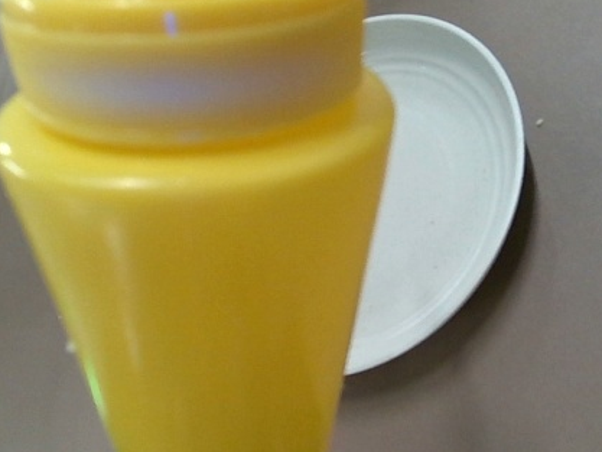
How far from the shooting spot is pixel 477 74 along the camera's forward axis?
26.8cm

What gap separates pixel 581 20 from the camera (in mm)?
263

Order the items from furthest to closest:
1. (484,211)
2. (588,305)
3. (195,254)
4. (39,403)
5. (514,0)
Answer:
1. (39,403)
2. (514,0)
3. (484,211)
4. (588,305)
5. (195,254)

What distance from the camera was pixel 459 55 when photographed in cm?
27.5

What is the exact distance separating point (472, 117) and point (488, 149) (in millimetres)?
21

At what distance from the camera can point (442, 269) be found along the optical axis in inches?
9.93

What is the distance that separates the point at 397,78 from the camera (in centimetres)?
30.5

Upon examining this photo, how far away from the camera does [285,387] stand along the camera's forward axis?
6.8cm

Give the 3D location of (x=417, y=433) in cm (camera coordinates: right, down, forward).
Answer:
(5.2, 9.3, 24.5)

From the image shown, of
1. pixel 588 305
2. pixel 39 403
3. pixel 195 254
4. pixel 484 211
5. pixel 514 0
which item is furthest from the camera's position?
pixel 39 403

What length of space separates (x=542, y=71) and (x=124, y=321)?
0.851ft

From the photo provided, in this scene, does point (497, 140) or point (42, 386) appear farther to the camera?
point (42, 386)

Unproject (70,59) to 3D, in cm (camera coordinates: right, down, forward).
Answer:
(-2.2, -1.6, 5.4)

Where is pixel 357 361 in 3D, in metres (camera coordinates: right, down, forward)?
(0.026, 0.062, 0.254)

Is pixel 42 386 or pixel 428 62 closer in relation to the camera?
pixel 428 62

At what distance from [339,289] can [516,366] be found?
7.43 inches

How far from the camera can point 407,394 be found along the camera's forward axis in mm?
255

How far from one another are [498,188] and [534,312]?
0.182ft

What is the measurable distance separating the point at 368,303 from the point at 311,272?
8.45 inches

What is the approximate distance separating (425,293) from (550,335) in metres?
0.06

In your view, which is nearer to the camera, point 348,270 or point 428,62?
point 348,270

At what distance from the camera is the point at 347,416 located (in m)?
0.27

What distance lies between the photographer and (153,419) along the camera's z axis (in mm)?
68
